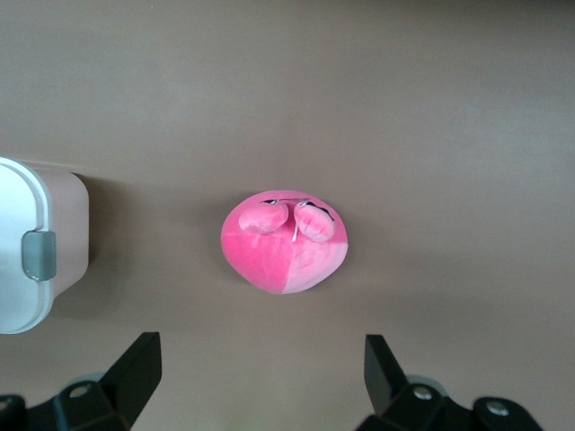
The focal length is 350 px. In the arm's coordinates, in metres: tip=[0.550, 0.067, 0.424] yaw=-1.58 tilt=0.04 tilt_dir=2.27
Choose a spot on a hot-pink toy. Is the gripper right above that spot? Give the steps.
Hot-pink toy: pixel (284, 238)
Spot straight below the gripper: (285, 233)
Offset right in the image ≈ -0.001 m
Offset up in the image ≈ -0.006 m
Image right, in the arm's axes = (cos(yaw), sin(yaw)) = (cos(-1.58), sin(-1.58)) = (-0.009, -1.000)
Image up, in the arm's axes = (-sin(yaw), cos(yaw)) = (1.000, -0.009)
Move = offset right × image right + offset up × image up = -0.001 × (-0.009, -1.000) + (-0.006) × (1.000, -0.009) = (-0.006, 0.001) m
New position = tip + move = (0.550, 0.067) + (-0.006, 0.001) = (0.544, 0.068) m
Distance to move = √((-0.006)² + 0.001²) = 0.006 m
Lined up (within 0.02 m)? 0.006 < 0.02, so yes
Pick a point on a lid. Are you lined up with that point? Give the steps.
Lid: pixel (27, 237)
Spot straight below the gripper: (285, 233)
Offset right in the image ≈ -0.323 m
Offset up in the image ≈ 0.002 m
Image right, in the arm's axes = (cos(yaw), sin(yaw)) = (cos(-1.58), sin(-1.58)) = (-0.009, -1.000)
Image up, in the arm's axes = (-sin(yaw), cos(yaw)) = (1.000, -0.009)
Move = offset right × image right + offset up × image up = -0.323 × (-0.009, -1.000) + 0.002 × (1.000, -0.009) = (0.005, 0.323) m
New position = tip + move = (0.550, 0.067) + (0.005, 0.323) = (0.555, 0.390) m
Distance to move = √(0.005² + 0.323²) = 0.323 m
Lined up (within 0.02 m)? 0.323 ≥ 0.02, so no
